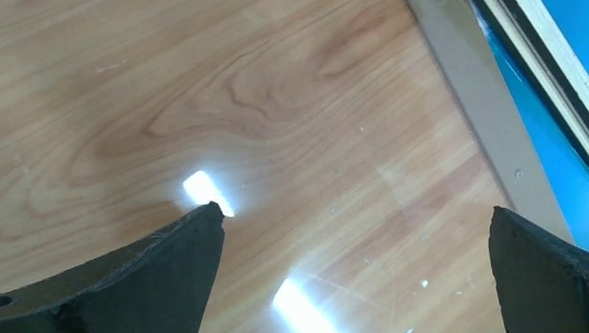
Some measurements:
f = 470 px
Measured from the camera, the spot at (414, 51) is 0.246 meters away.
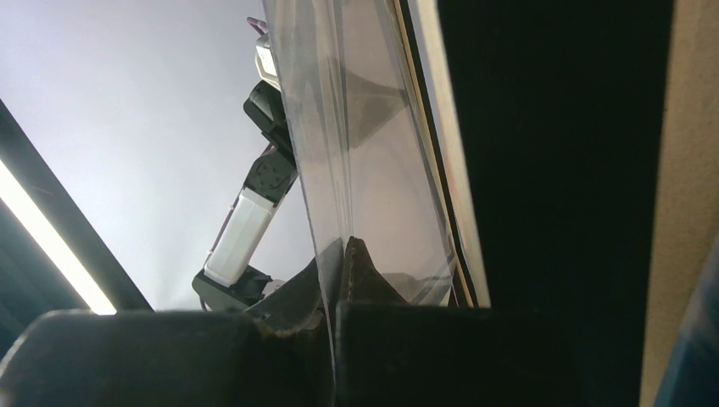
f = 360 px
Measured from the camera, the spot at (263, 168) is 0.507 meters away.
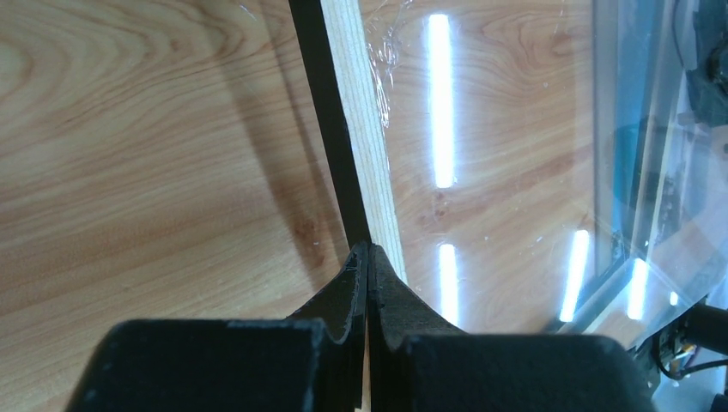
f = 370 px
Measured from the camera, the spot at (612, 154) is 0.355 meters away.
